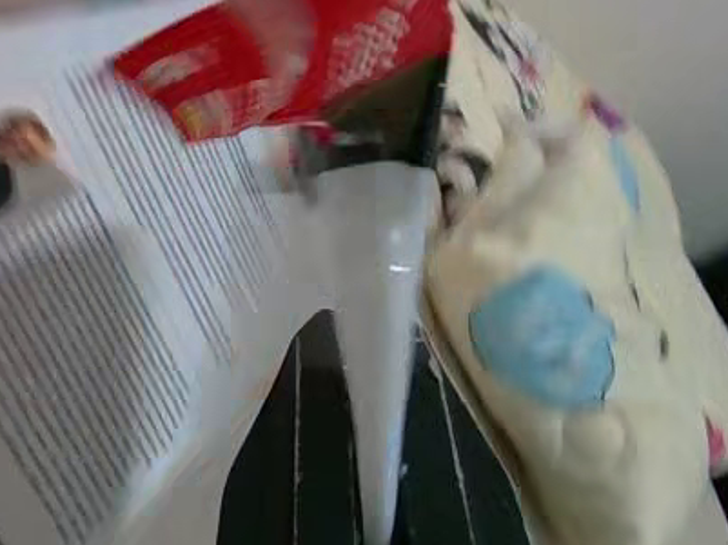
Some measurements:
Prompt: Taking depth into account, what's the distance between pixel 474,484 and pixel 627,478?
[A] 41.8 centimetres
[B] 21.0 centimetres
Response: [A]

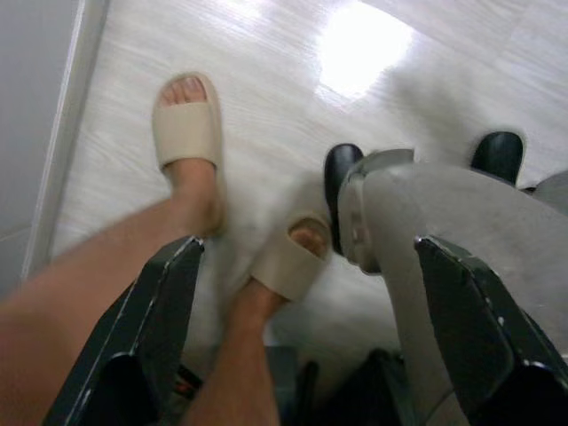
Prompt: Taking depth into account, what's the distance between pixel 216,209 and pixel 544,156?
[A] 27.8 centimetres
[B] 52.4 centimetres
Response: [B]

